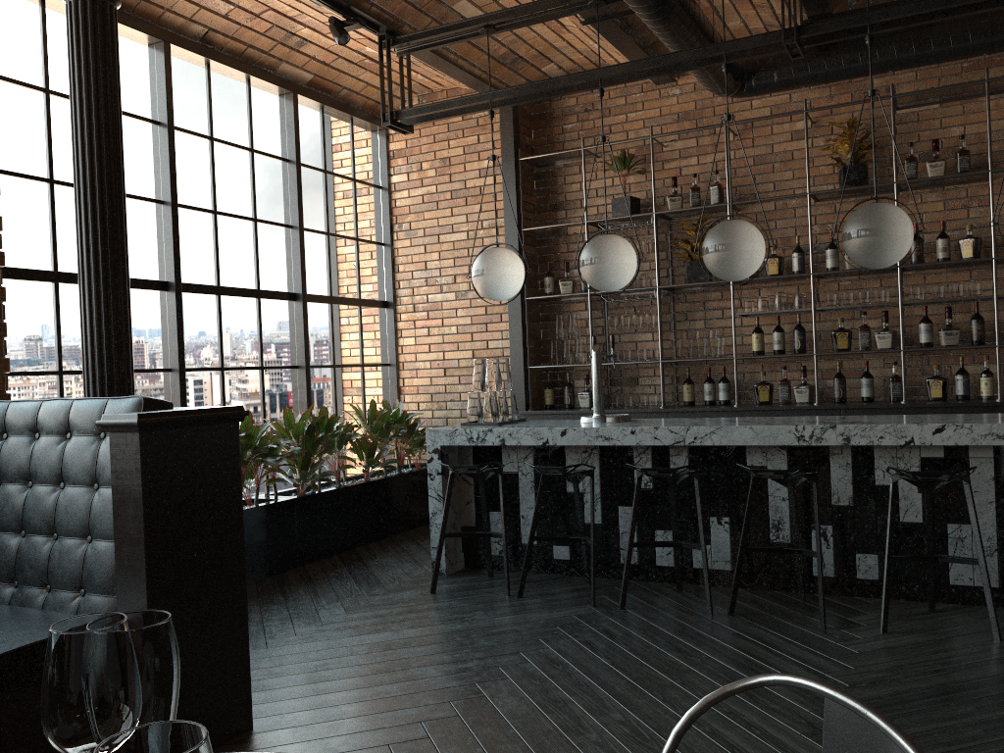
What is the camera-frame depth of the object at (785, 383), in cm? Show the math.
Edge pixels: (783, 365), (785, 405)
True size across the line of sight: about 29.2 cm
Size in pixels = sqrt((785 - 783)^2 + (405 - 365)^2) = 40 px
Focal length: about 870 px
Depth = focal length * true size / size in pixels = 870 * 29.2 / 40 = 635.1 cm
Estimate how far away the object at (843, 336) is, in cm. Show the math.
Edge pixels: (841, 316), (841, 351)
True size across the line of sight: about 25.1 cm
Size in pixels = 351 - 316 = 35 px
Depth = focal length * true size / size in pixels = 870 * 25.1 / 35 = 623.9 cm
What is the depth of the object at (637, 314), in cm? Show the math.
Edge pixels: (637, 297), (637, 330)
True size across the line of sight: about 25.6 cm
Size in pixels = 330 - 297 = 33 px
Depth = focal length * true size / size in pixels = 870 * 25.6 / 33 = 674.9 cm
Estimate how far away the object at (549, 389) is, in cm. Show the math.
Edge pixels: (548, 373), (550, 409)
True size across the line of sight: about 30.4 cm
Size in pixels = sqrt((550 - 548)^2 + (409 - 373)^2) = 36 px
Depth = focal length * true size / size in pixels = 870 * 30.4 / 36 = 734.7 cm
